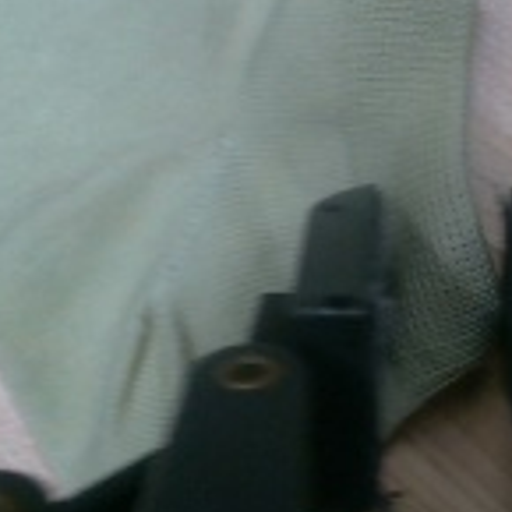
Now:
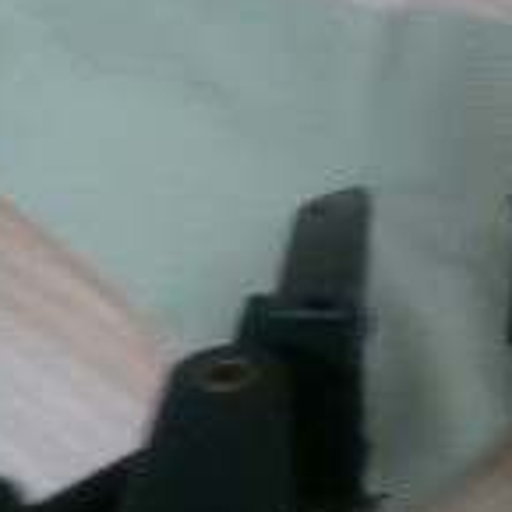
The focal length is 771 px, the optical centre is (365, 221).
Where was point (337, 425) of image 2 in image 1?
on the gripper
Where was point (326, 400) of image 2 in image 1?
on the gripper
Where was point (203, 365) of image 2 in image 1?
on the gripper
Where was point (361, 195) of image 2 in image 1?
moved
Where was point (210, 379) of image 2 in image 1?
on the gripper
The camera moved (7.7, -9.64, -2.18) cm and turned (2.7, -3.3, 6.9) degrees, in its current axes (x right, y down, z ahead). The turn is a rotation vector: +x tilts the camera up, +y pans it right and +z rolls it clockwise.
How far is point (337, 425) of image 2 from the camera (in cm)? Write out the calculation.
Same point in image 1: it moves with the camera, so can't triangulate
Depth ≈ 7.5 cm
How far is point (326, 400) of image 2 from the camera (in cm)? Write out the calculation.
Same point in image 1: it moves with the camera, so can't triangulate
Depth ≈ 7.6 cm
